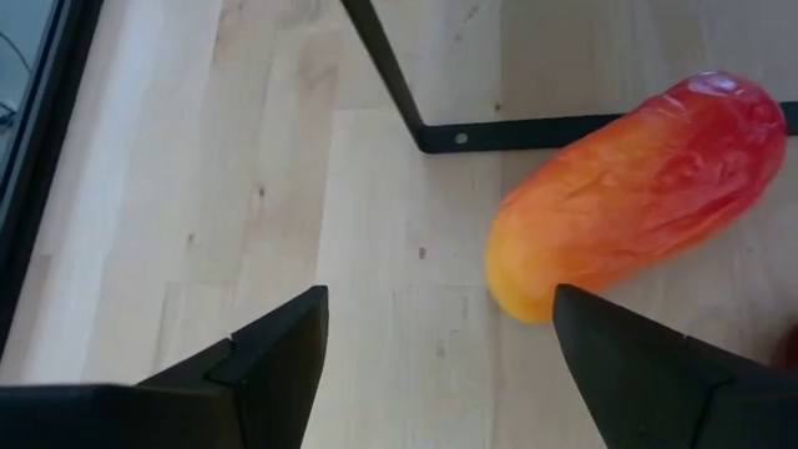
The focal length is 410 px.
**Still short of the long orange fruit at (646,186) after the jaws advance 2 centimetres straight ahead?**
yes

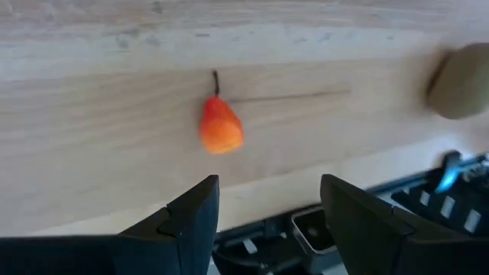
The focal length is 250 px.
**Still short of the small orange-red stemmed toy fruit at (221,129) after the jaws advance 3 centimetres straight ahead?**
yes

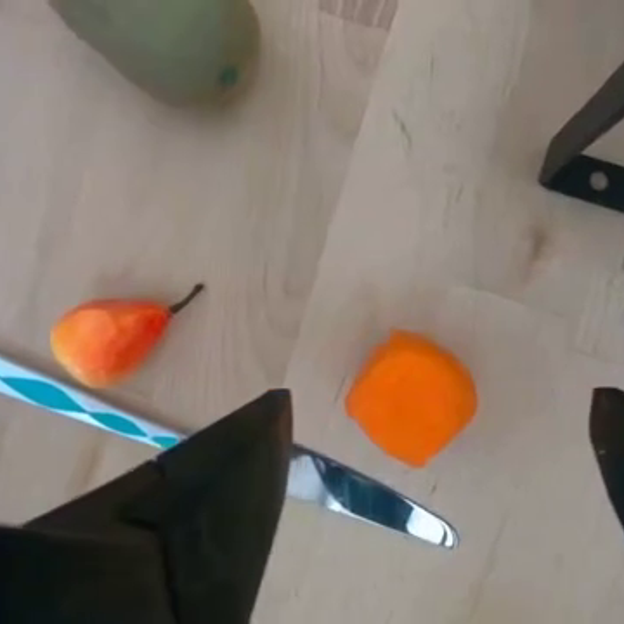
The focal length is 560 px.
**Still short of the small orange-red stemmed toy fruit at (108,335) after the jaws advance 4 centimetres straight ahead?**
yes

